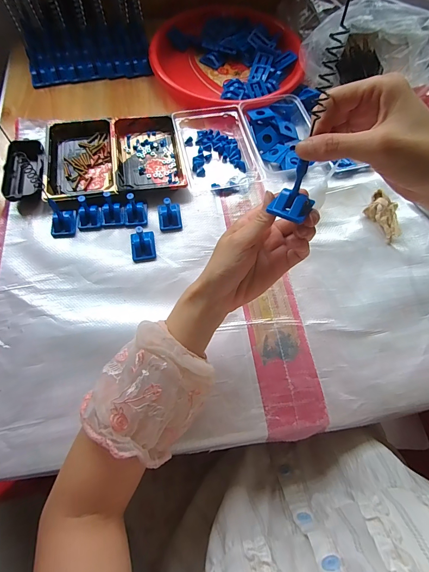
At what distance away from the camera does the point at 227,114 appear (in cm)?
52.9

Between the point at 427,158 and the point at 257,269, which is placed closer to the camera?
the point at 427,158

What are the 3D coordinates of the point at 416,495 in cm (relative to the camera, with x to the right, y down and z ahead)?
(19.6, 20.1, 31.8)

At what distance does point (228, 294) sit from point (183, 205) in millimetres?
224

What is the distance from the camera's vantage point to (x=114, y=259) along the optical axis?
437mm

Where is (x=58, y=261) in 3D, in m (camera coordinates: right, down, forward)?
(-0.223, -0.037, 0.435)

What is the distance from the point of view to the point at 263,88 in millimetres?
560

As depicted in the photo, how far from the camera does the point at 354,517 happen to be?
32.3cm

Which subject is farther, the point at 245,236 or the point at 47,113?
the point at 47,113

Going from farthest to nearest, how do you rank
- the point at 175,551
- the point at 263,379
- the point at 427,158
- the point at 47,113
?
the point at 47,113 > the point at 175,551 > the point at 263,379 > the point at 427,158

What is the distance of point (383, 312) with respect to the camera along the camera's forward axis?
42.5cm

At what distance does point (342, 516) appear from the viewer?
33.7 centimetres

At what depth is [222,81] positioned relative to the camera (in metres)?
0.587

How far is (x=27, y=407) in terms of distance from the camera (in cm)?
36.6

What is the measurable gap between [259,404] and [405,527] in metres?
0.160

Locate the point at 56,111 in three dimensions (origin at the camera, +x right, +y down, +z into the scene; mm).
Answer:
(-297, -329, 547)

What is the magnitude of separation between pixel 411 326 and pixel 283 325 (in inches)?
6.91

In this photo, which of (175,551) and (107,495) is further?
(175,551)

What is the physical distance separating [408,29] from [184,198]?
1.620 feet

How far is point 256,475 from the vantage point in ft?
1.438

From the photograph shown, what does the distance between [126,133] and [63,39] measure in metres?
0.259

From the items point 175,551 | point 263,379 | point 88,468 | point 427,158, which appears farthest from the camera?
point 175,551

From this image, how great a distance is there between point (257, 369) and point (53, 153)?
471 mm
